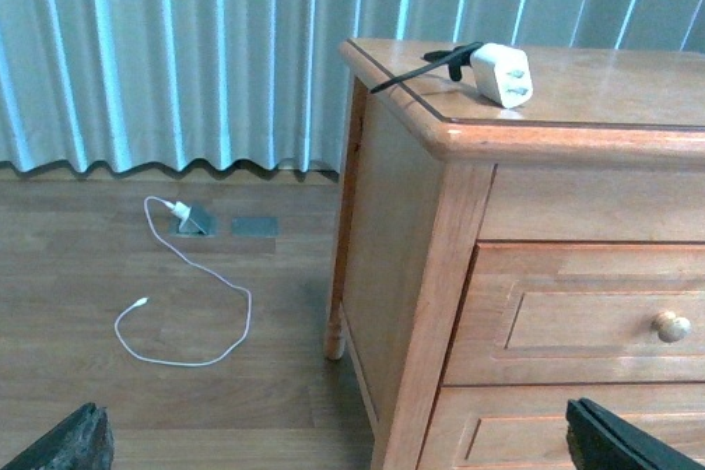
Looking down the gripper's axis, the fingertips are behind the drawer near (x=554, y=312) by 0.343m.
The side of the gripper that the drawer near (x=554, y=312) is on is the right.
